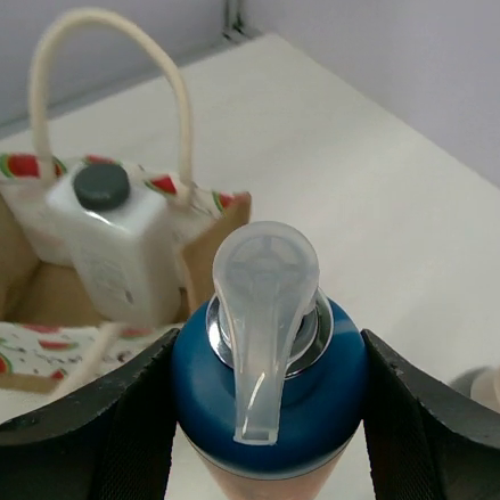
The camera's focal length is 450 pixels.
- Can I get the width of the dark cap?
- 3.4 cm
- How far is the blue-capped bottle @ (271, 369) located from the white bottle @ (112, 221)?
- 24.0 cm
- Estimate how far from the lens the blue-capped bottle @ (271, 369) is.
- 9.2 cm
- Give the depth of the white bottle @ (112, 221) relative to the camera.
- 29.8 cm
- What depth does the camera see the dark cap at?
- 28.9 cm
